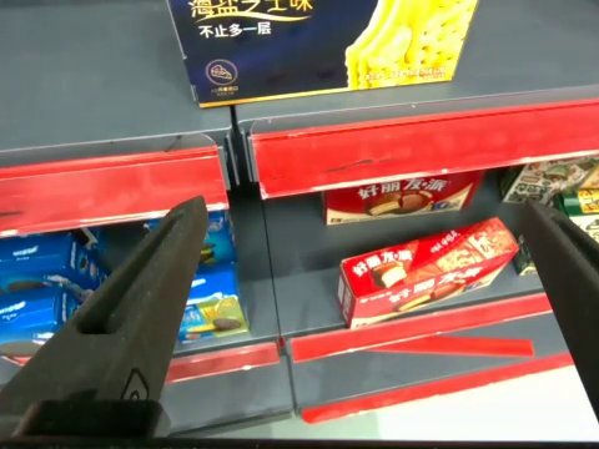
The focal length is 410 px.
> From the viewpoint of this shot, is the surface at (233, 155) under 11 centimeters away?
No.
> how far away is the surface at (255, 106) from the camera in this shot
24.6 centimeters.
> I need to know: is the surface at (325, 289) over 140 centimeters from the camera?
No.
> What's the range from the camera to the surface at (280, 50)?
22.1 centimeters.
> Can you measure the surface at (476, 271) to the surface at (233, 155)?
40.6 centimeters.
> Straight-line distance, the surface at (595, 354) to the surface at (325, 289)?
52.7 centimeters.
> Along the viewing direction, how far away is the surface at (272, 374)?
85.1 centimeters.
